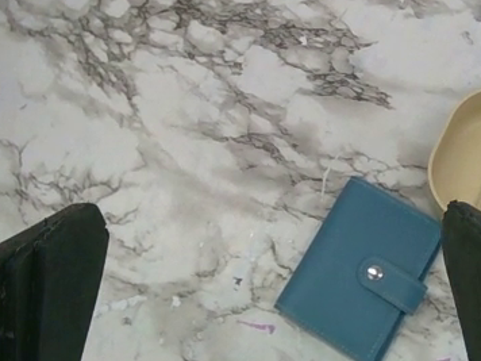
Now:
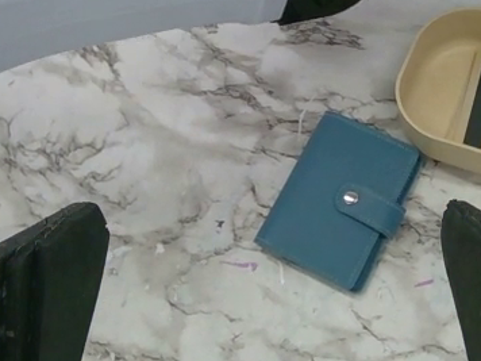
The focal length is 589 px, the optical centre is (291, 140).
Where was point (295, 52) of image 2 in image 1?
[321, 104]
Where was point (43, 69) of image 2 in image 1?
[58, 95]
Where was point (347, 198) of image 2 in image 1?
[371, 271]
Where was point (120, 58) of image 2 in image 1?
[139, 92]
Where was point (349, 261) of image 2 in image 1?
[369, 336]
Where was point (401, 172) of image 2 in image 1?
[425, 247]
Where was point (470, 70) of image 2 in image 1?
out of view
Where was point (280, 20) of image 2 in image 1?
moved
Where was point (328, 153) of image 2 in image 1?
[354, 222]
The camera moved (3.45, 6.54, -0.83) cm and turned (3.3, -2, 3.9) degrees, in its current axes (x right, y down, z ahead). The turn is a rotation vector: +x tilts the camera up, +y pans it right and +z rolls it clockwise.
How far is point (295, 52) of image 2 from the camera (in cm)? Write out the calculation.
Same point in image 1: (321, 104)
Lens distortion: small
With the camera's turn undone = (321, 104) rotated by (-3.3, 2, -3.9) degrees = (340, 135)
Parallax in y = 135 - 52 = 83 px
Pixels from centre = 135 - 140 = -5 px
Depth = (focal length × move down - pixels from centre × move ahead) / parallax = (589 × 6.54 - (-5) × (-0.83)) / 83 = (3852.06 - 4.15) / 83 = 3847.91 / 83 = 46.4 cm
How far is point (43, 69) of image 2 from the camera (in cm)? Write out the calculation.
Same point in image 1: (58, 95)
Lens distortion: small
With the camera's turn undone = (58, 95) rotated by (-3.3, 2, -3.9) degrees = (81, 144)
Parallax in y = 144 - 69 = 75 px
Pixels from centre = 144 - 140 = 4 px
Depth = (focal length × move down - pixels from centre × move ahead) / parallax = (589 × 6.54 - 4 × (-0.83)) / 75 = (3852.06 - (-3.32)) / 75 = 3855.38 / 75 = 51.4 cm
